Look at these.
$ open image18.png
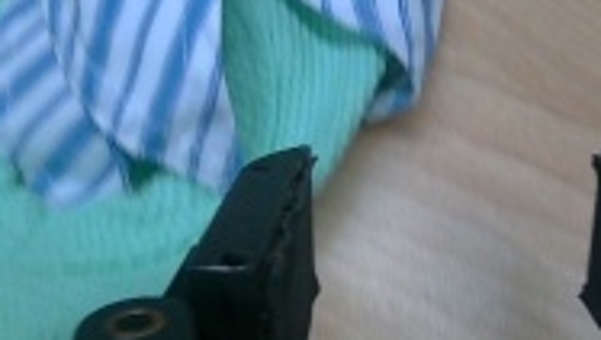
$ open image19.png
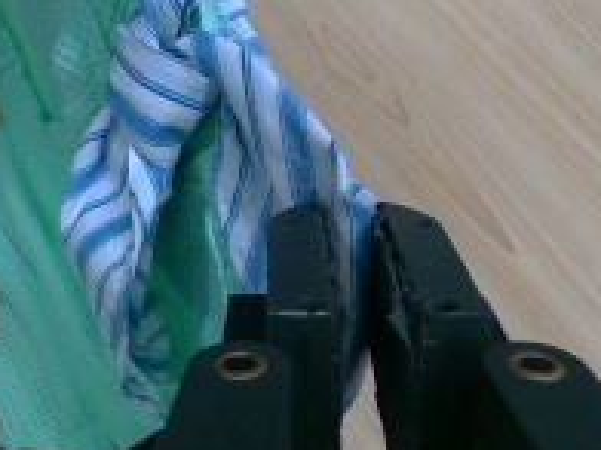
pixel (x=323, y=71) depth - 293 millimetres
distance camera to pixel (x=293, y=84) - 285 millimetres
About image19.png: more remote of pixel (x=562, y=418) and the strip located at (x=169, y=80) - the strip located at (x=169, y=80)
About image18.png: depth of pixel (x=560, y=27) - 149 millimetres
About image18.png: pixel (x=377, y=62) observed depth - 138 millimetres
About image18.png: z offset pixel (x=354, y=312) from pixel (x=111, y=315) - 60 millimetres
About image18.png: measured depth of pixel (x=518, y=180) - 138 millimetres
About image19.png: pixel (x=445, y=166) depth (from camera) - 290 millimetres
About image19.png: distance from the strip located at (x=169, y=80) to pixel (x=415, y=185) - 198 millimetres
